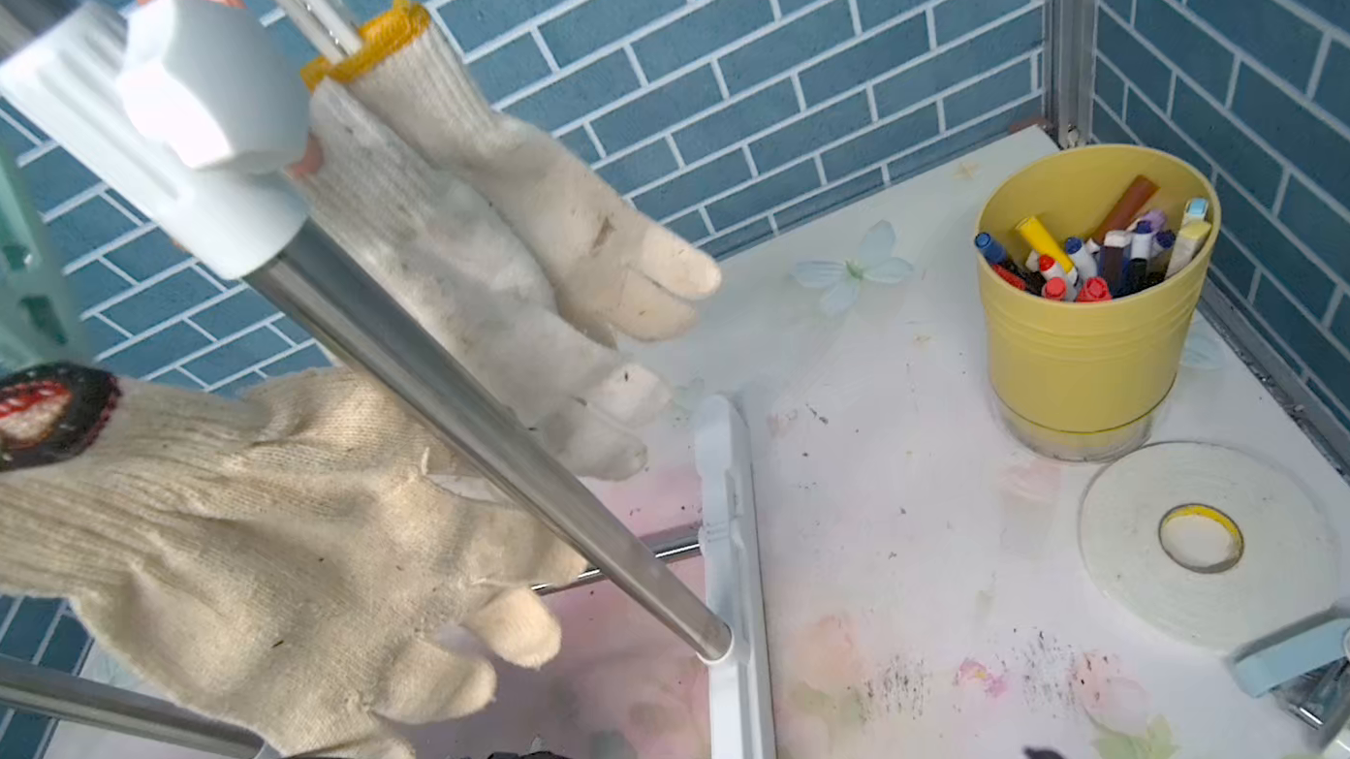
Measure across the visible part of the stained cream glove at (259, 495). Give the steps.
Real size ≈ 11.2 cm
Opposite edges: (172, 697), (312, 373)
Apparent size = sqrt((312 - 172)^2 + (697 - 373)^2) = 353 px
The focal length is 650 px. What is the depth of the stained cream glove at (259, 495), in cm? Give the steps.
Depth = focal length * real size / apparent size = 650 * 11.2 / 353 = 20.6 cm
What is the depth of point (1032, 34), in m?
0.610
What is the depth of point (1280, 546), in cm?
36.8
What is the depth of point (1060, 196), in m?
0.397
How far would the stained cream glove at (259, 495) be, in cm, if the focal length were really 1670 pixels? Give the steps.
Depth = focal length * real size / apparent size = 1670 * 11.2 / 353 = 53.0 cm
